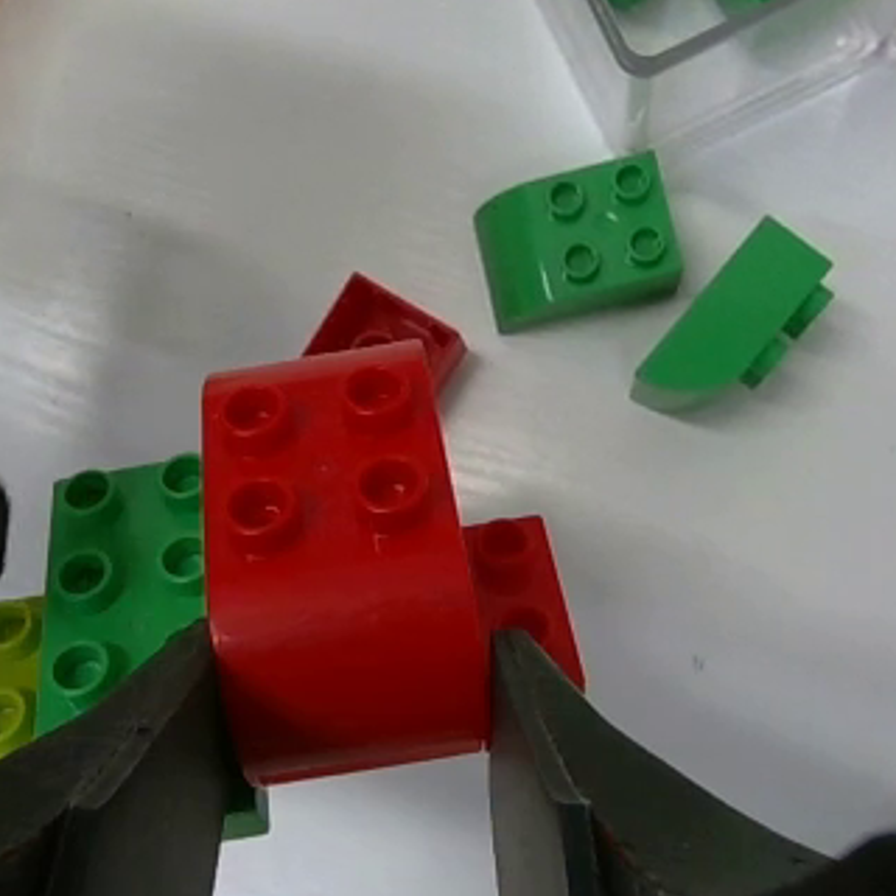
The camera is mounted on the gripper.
Operator: Which is horizontally closer to the left edge of the image, the green lego near (581,239) or the small red lego near (368,315)? Answer in JSON.
Robot: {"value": "the small red lego"}
Operator: After the wrist spins the camera half a turn around its viewing axis, where would the small red lego near (368,315) be relative to the green lego near (581,239): left or right? Answer in JSON.
Robot: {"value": "right"}
